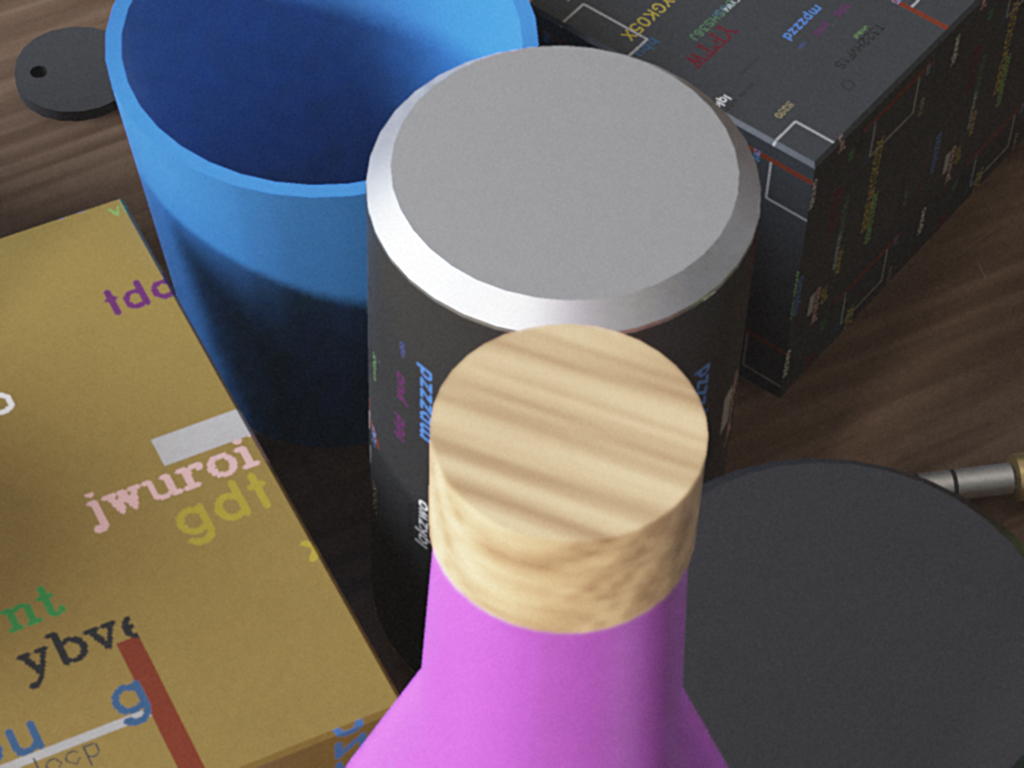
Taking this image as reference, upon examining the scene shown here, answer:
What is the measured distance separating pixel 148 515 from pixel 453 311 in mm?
70

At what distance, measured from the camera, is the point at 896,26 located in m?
0.594

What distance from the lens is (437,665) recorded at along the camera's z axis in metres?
0.348

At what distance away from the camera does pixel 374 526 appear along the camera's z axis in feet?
1.844

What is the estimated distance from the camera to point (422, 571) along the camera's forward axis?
54.6 cm

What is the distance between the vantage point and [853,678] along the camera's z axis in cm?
44.9

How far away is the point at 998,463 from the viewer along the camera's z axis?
616 mm

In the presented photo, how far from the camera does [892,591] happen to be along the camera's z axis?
460 mm

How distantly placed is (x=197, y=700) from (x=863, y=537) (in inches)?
4.42

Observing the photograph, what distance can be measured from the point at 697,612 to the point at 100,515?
0.115m

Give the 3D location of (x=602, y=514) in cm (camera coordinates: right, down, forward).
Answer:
(1.0, 1.4, 31.6)

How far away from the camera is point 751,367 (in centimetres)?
62.3

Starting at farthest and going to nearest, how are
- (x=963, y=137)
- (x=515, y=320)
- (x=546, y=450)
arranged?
(x=963, y=137)
(x=515, y=320)
(x=546, y=450)

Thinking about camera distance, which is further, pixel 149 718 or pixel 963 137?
pixel 963 137

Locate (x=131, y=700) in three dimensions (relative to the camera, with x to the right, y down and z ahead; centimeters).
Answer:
(-6.2, 5.2, 48.9)

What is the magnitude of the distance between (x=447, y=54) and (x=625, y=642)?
0.284 m

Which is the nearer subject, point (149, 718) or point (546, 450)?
point (546, 450)

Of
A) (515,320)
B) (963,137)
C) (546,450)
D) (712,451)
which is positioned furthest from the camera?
(963,137)

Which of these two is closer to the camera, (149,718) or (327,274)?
(149,718)

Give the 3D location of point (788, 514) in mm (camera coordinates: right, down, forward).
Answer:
(43, 20, 468)

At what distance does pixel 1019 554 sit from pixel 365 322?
158 millimetres

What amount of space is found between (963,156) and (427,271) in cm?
19.6

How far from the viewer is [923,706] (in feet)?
1.465
